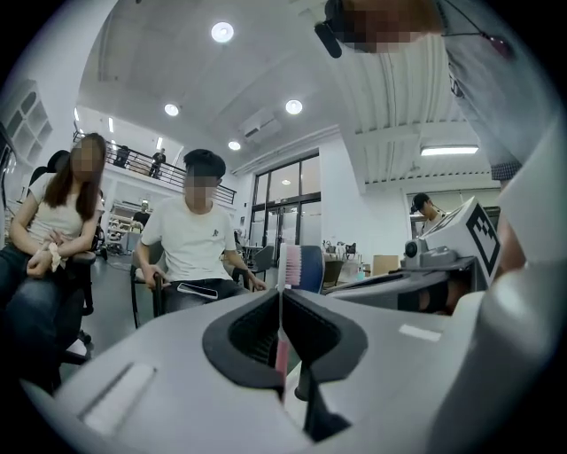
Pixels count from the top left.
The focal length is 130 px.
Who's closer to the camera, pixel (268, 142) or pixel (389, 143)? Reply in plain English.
Pixel (389, 143) is the nearer one.
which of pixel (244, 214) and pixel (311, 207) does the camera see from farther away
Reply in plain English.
Pixel (244, 214) is more distant.
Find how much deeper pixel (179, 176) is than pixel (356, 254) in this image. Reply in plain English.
2.0 meters more distance.
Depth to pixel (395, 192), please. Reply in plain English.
Close to 2.9 meters.
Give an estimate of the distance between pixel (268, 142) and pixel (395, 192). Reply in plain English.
Looks like 5.3 meters.
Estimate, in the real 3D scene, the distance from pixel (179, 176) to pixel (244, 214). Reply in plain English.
My estimate is 3.4 meters.
